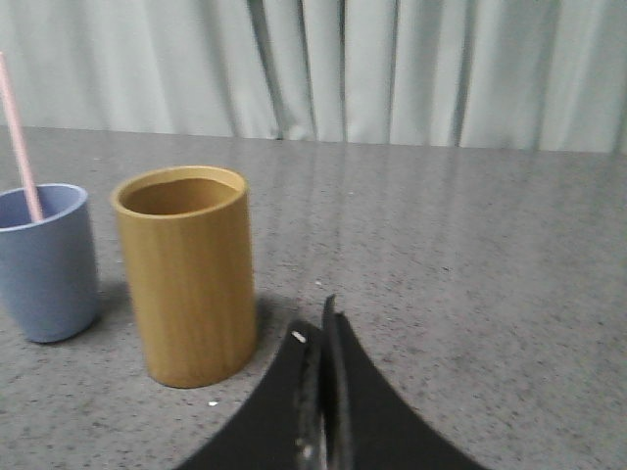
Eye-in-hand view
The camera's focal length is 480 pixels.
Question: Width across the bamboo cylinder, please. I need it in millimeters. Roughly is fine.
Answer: Best guess: 77 mm.

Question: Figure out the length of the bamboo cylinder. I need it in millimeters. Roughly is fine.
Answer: Roughly 148 mm at its longest.

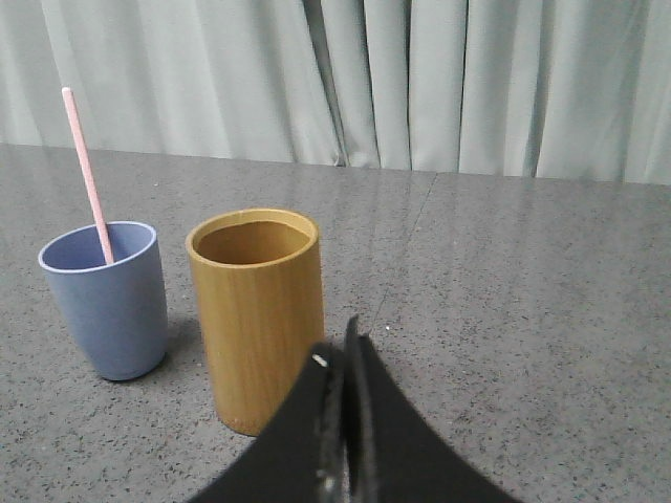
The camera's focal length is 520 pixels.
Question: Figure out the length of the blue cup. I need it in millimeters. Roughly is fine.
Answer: Roughly 118 mm at its longest.

